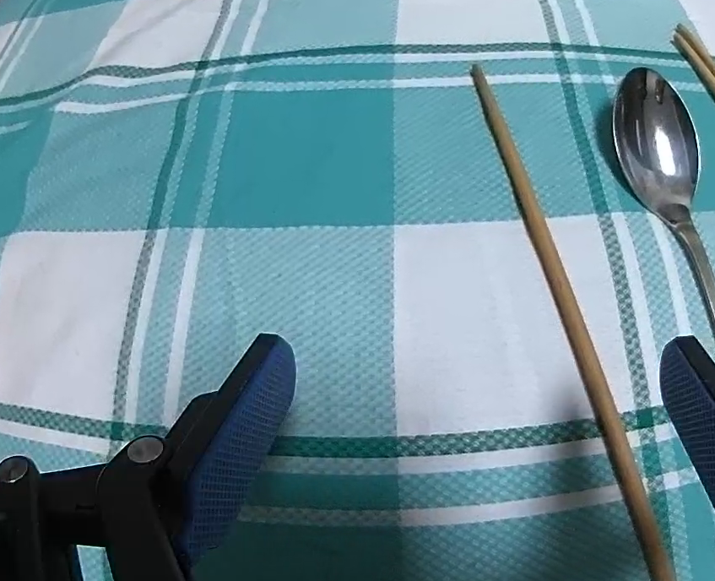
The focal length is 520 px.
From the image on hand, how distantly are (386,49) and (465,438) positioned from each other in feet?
0.577

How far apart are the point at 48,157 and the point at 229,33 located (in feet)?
0.374

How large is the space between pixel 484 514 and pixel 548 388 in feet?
0.150

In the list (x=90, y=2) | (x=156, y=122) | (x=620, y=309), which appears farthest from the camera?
(x=90, y=2)

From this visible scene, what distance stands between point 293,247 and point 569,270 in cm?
9.9

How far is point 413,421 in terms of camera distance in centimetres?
15.9

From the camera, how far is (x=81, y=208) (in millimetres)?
206

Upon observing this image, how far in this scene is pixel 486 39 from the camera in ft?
0.737

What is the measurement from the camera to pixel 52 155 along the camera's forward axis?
0.221 m

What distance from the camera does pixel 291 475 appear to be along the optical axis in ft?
0.512

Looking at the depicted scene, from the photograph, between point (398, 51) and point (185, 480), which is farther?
point (398, 51)

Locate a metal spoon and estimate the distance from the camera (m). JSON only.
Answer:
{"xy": [665, 184], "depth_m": 0.171}

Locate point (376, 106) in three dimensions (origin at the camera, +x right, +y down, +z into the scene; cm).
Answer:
(0.7, -7.8, 21.3)

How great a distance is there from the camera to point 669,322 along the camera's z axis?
15.8 centimetres

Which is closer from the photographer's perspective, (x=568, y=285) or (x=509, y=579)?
(x=509, y=579)

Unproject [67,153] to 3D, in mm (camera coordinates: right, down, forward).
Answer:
(-145, -58, 221)

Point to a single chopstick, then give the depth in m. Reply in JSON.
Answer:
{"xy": [562, 288], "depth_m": 0.168}

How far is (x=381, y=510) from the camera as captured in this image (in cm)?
14.9

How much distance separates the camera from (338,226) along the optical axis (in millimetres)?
190
